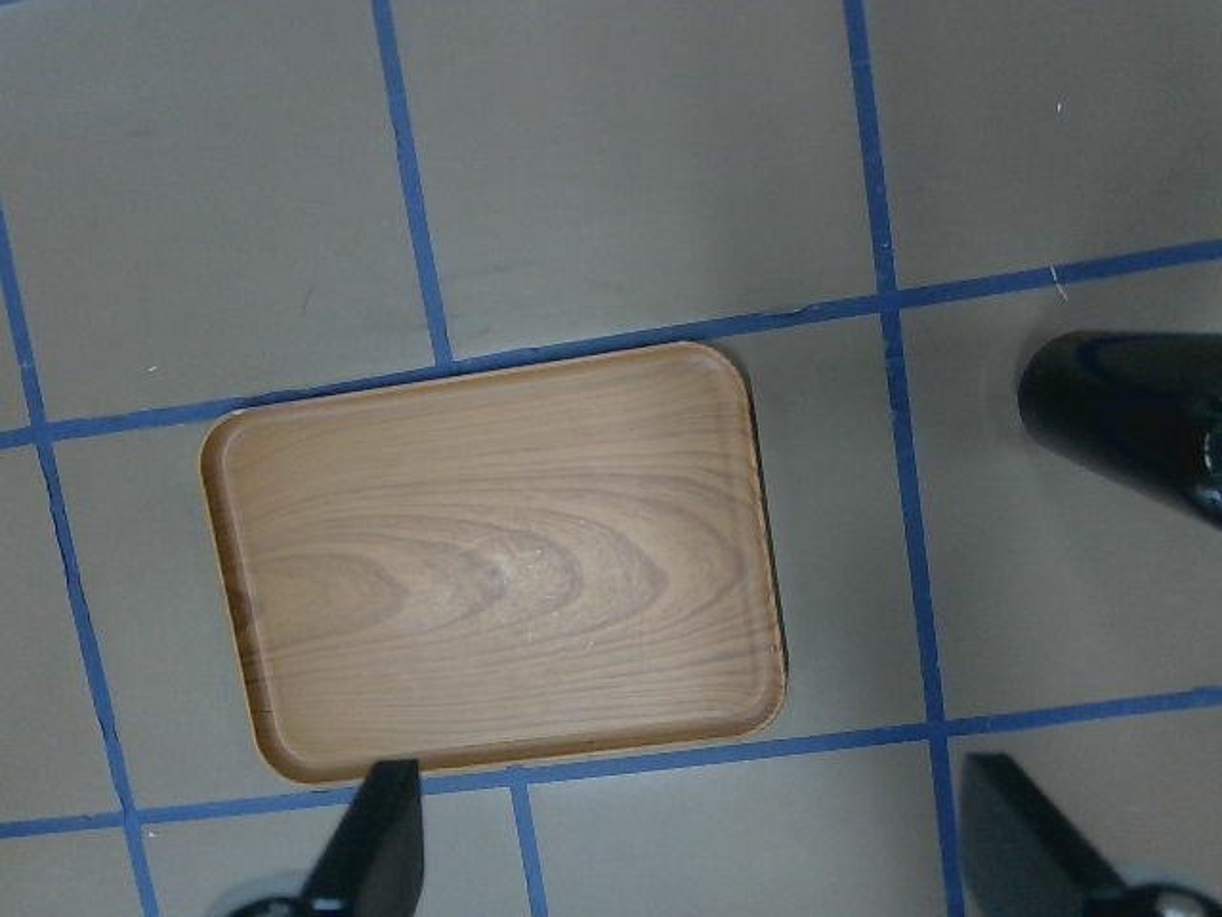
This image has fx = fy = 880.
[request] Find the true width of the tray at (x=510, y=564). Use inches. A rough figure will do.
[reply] I'd estimate 12 in.
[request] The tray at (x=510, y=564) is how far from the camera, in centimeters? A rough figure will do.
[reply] It's about 50 cm away.
